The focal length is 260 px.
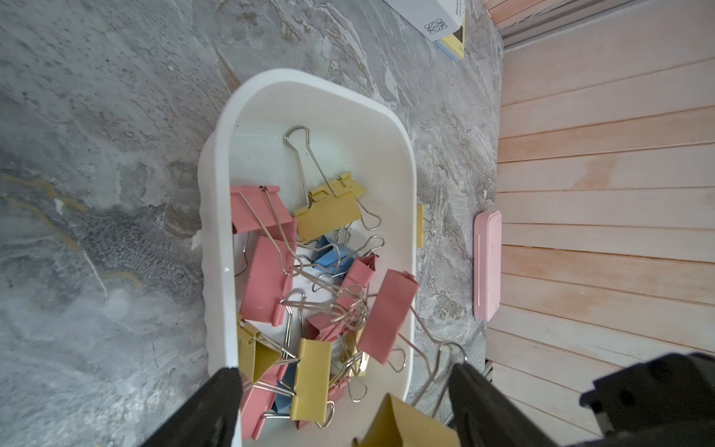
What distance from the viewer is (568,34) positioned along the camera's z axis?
0.547 meters

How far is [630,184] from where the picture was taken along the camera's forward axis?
0.510m

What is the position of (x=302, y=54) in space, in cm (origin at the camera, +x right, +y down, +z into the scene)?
(-4.4, -12.5, 20.6)

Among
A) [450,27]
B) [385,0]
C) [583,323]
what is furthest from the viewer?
[583,323]

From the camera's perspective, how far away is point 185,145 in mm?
151

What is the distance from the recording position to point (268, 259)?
16.2cm

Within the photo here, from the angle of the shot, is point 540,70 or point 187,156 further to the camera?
point 540,70

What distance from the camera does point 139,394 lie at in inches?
5.56

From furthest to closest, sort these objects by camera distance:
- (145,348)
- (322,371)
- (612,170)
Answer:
(612,170)
(322,371)
(145,348)

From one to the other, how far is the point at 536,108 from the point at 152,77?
0.695m

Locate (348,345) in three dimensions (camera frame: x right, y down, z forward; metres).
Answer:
(-0.009, 0.108, 0.247)

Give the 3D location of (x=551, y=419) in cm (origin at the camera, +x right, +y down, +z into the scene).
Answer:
(43.7, 41.5, 61.1)

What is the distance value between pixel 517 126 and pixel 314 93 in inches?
24.67

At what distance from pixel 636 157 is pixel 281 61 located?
25.30 inches

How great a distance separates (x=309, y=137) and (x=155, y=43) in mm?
102

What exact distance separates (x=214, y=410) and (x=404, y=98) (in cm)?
31.9

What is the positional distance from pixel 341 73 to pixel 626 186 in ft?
1.922

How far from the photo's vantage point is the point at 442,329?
0.439m

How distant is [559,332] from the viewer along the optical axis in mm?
590

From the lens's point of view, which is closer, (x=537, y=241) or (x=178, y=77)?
(x=178, y=77)

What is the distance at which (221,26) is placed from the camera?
16.2cm

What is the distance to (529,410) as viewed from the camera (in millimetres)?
642

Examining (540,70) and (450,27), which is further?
(540,70)
